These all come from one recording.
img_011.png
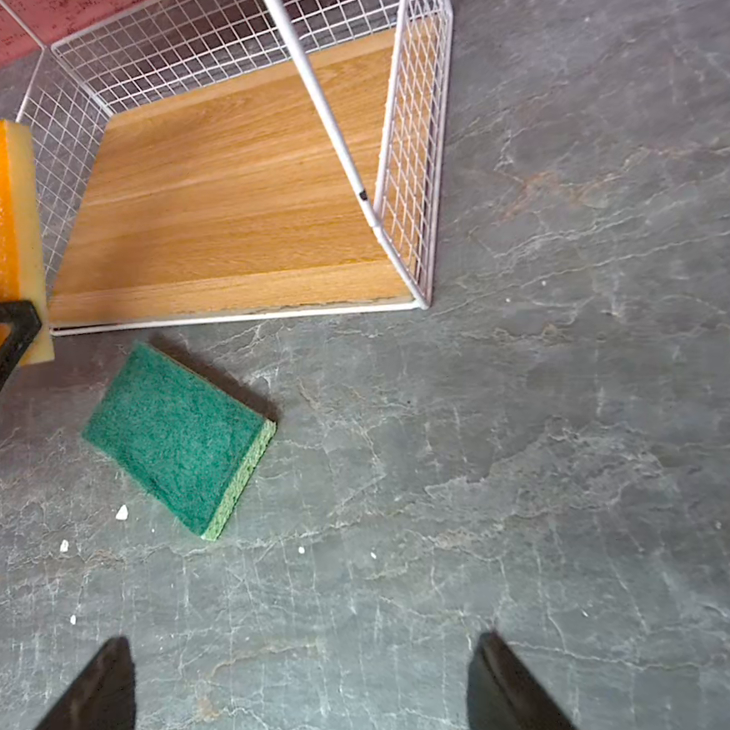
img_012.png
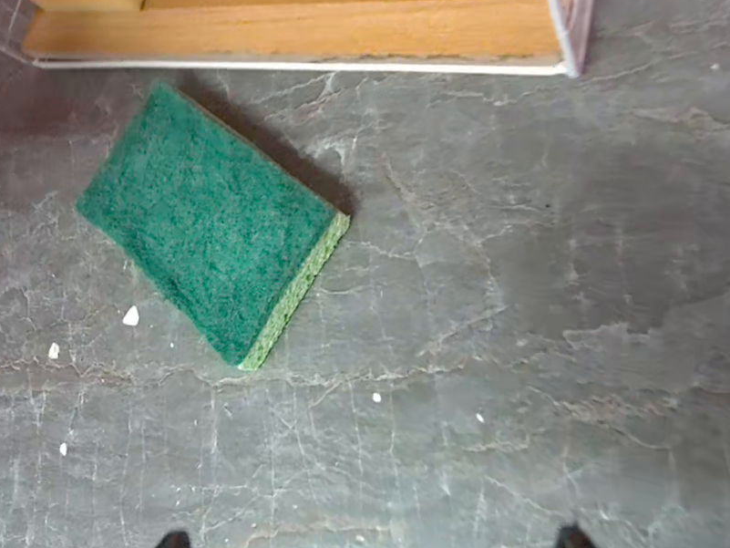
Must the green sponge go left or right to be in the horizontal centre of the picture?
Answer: right
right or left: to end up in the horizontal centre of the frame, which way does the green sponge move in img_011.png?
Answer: right
